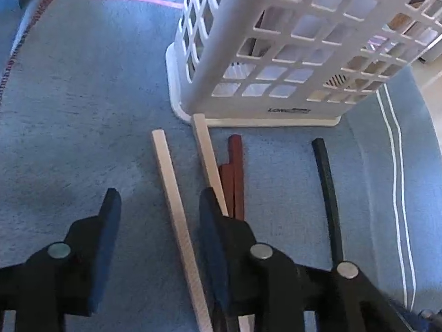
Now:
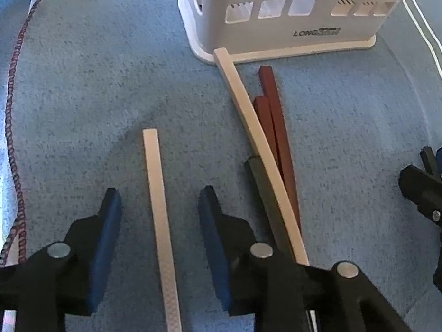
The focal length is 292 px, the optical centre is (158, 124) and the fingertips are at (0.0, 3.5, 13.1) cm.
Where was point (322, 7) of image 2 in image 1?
[301, 93]
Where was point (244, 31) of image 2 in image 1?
[225, 103]
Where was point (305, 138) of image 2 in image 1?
[259, 204]
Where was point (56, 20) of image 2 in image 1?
[47, 49]
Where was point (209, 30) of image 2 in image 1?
[194, 98]
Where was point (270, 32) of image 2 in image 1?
[247, 106]
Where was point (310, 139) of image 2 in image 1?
[263, 205]
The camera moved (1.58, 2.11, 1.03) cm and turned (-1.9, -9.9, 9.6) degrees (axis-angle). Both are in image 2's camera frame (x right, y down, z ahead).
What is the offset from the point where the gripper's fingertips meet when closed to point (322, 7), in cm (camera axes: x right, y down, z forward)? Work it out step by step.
Same point in image 1: (301, 93)
Lens distortion: too large to triangulate
Depth ≈ 12.3 cm
Right of the camera ≈ 8.4 cm
Down from the camera ≈ -5.9 cm
From the fingertips = (right, down, depth) - fingertips = (8.4, -5.9, 12.3) - (0.0, 3.5, 13.1) = (8.4, -9.4, -0.8) cm
Between the fingers? no
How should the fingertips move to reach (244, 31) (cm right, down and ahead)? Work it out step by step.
Same point in image 1: (225, 103)
Lens distortion: too large to triangulate
Depth ≈ 13.6 cm
Right of the camera ≈ 4.3 cm
Down from the camera ≈ -4.6 cm
From the fingertips = (right, down, depth) - fingertips = (4.3, -4.6, 13.6) - (0.0, 3.5, 13.1) = (4.3, -8.1, 0.5) cm
Between the fingers? no
